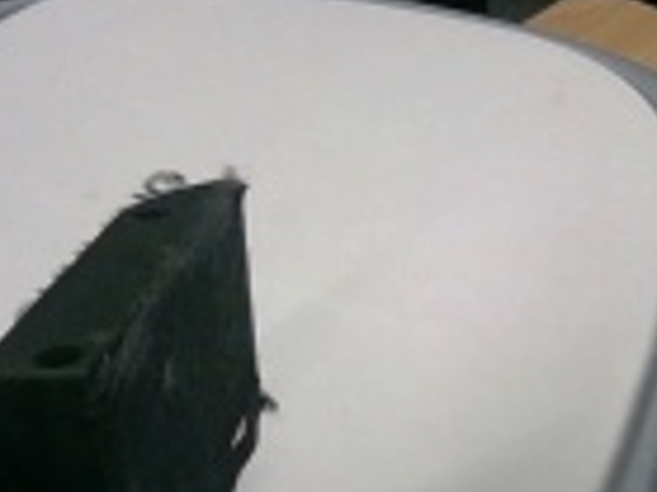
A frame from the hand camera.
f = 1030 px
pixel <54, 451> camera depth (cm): 7.4
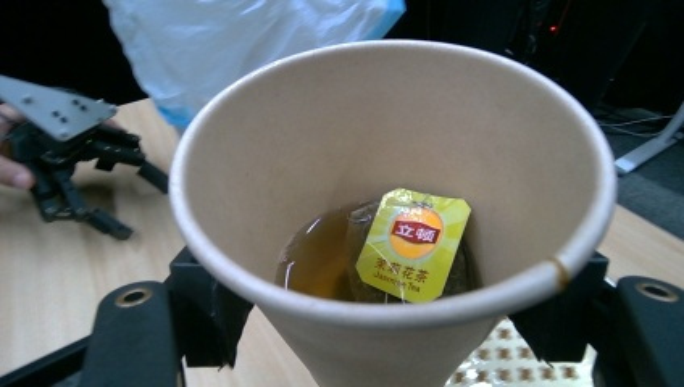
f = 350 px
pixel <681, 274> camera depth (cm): 33.1
